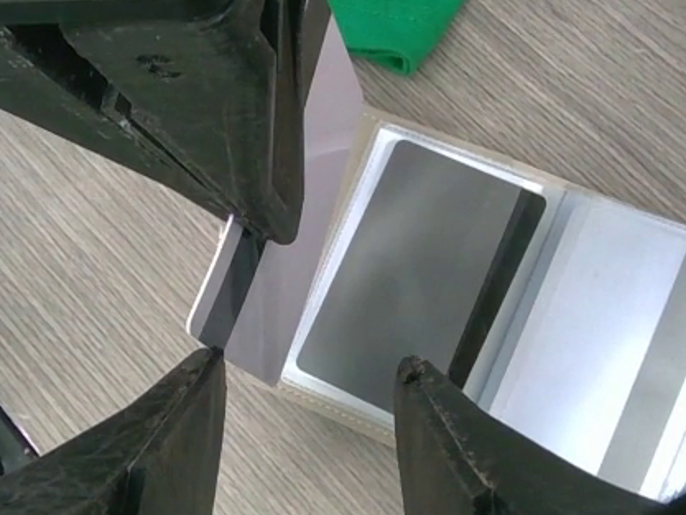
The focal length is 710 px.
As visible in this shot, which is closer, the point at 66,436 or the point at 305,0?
the point at 305,0

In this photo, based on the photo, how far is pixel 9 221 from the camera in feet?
0.908

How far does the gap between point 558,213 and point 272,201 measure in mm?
133

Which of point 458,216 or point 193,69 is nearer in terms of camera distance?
point 193,69

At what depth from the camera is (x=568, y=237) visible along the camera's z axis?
0.228m

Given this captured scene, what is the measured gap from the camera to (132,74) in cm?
8.5

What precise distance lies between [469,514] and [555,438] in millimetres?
157

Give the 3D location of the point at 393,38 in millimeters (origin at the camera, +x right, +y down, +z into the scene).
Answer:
(17, -74, 244)

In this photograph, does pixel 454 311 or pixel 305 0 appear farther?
pixel 454 311

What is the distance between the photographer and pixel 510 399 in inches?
8.78

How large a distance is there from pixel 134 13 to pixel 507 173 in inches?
7.26

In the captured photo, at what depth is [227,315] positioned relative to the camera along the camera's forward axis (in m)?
0.147

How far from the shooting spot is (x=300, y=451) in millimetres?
247

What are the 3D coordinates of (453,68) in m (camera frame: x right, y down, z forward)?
(0.039, -0.067, 0.256)

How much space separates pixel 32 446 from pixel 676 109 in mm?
261

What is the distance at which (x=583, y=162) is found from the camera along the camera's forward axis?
0.802 ft

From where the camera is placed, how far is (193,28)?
73 mm

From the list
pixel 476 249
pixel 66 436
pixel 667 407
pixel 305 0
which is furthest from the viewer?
pixel 66 436

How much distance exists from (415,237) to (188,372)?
0.419ft

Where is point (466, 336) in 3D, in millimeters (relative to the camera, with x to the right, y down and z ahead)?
(40, 26, 233)

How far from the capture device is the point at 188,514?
104 millimetres

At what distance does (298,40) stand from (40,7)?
65 mm

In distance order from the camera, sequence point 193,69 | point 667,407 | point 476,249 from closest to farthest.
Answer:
point 193,69 → point 667,407 → point 476,249
